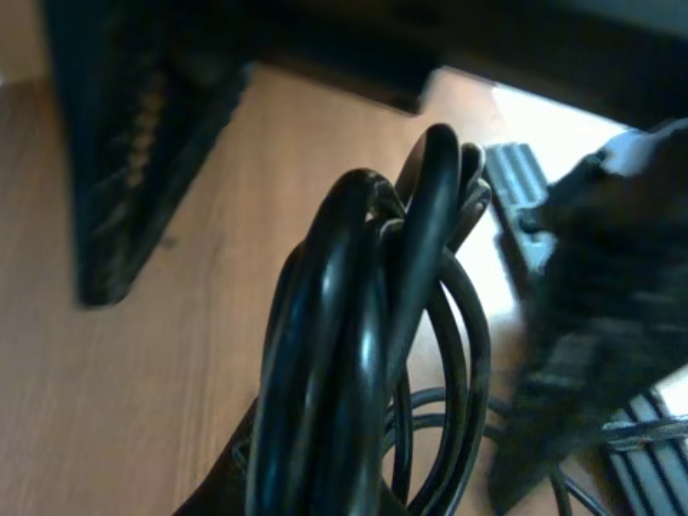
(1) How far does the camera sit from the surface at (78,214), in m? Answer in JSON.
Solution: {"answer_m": 0.090}
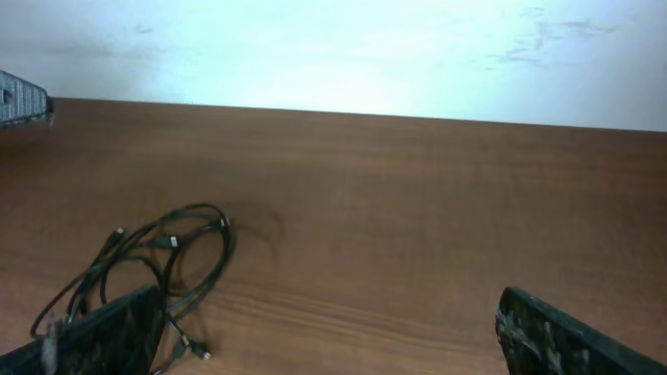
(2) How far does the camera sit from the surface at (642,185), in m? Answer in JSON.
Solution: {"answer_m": 0.530}
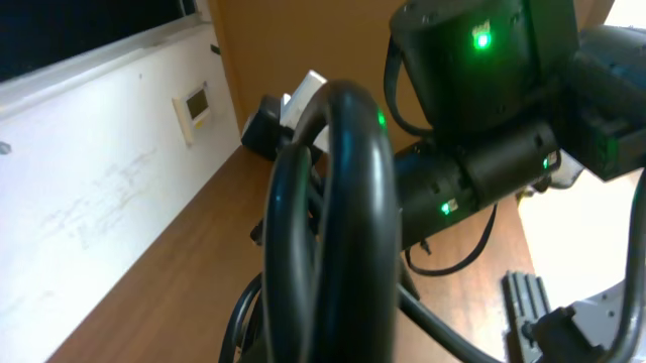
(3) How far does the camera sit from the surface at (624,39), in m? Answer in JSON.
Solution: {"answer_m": 0.166}
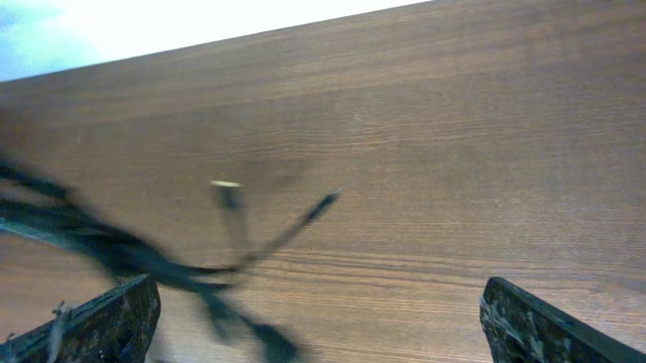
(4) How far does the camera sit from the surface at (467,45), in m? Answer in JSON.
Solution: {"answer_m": 0.454}
